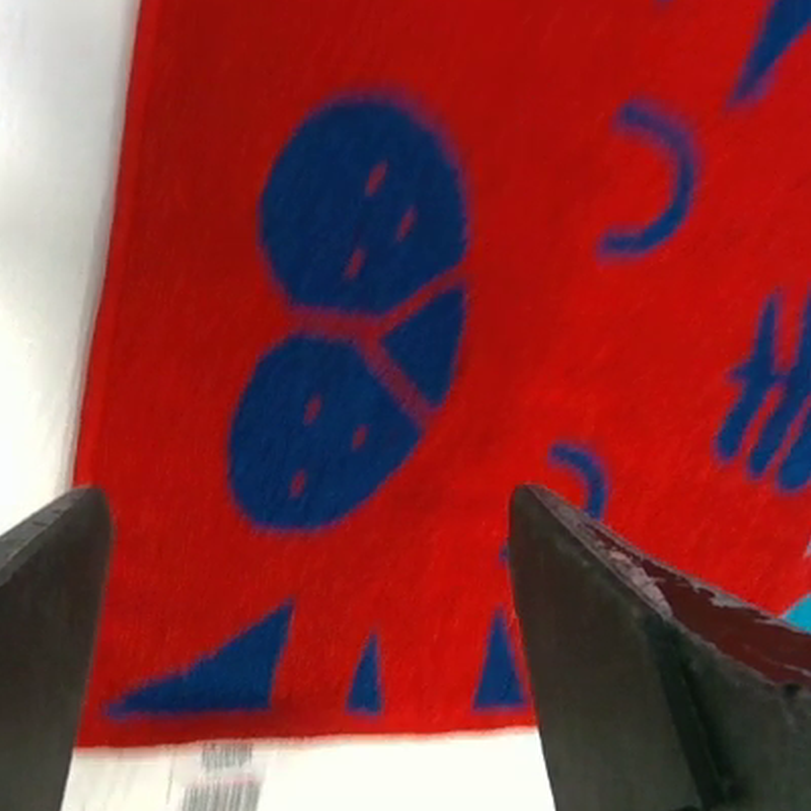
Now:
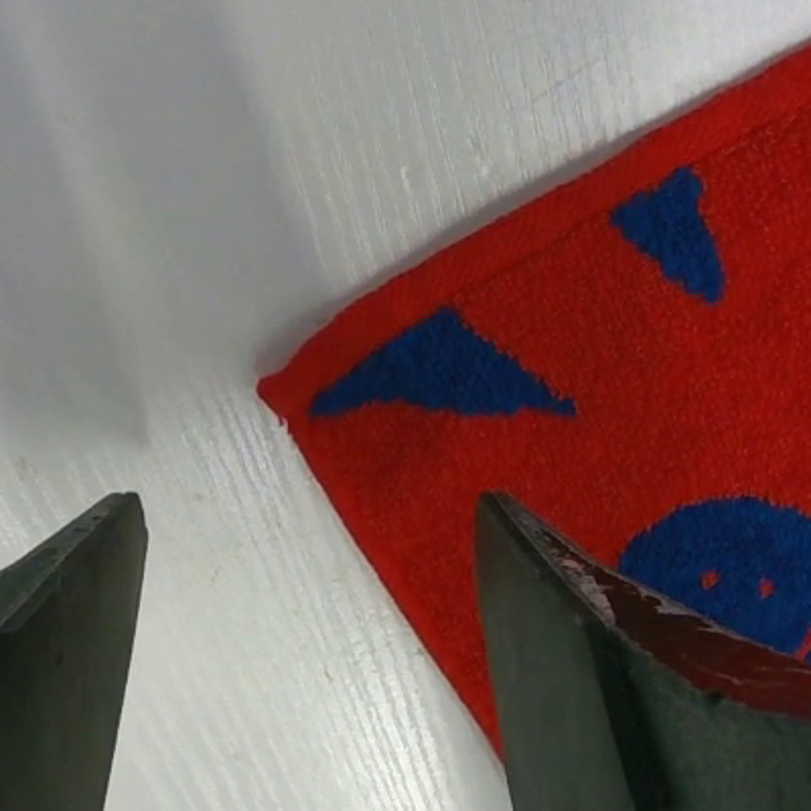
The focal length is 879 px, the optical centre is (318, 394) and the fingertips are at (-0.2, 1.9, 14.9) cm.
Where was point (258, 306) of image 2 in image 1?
out of view
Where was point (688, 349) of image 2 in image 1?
out of view
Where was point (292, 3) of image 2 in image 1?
out of view
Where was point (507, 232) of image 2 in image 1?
out of view
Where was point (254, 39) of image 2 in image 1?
out of view
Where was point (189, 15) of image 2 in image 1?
out of view
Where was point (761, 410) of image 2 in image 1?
[482, 55]
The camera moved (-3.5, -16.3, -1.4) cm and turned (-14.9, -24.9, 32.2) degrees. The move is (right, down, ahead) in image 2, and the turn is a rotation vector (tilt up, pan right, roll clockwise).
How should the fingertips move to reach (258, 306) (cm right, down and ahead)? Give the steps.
In image 1: out of view, so can't triangulate
Depth ~ 15.4 cm
Right of the camera = (x - centre x) * depth / focal length = (258 - 318) * 15.4 / 879 = -1.1 cm
Down from the camera = (y - centre y) * depth / focal length = (306 - 394) * 15.4 / 879 = -1.5 cm
From the fingertips = (right, down, depth) - fingertips = (-1.1, -1.5, 15.4) - (-0.2, 1.9, 14.9) = (-0.9, -3.4, 0.5) cm
Between the fingers? no
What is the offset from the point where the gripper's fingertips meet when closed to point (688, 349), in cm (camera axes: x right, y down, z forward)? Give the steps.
In image 1: out of view, so can't triangulate
Depth ~ 16.4 cm
Right of the camera = (x - centre x) * depth / focal length = (688 - 318) * 16.4 / 879 = 6.9 cm
Down from the camera = (y - centre y) * depth / focal length = (349 - 394) * 16.4 / 879 = -0.8 cm
From the fingertips = (right, down, depth) - fingertips = (6.9, -0.8, 16.4) - (-0.2, 1.9, 14.9) = (7.1, -2.7, 1.5) cm
Between the fingers? no
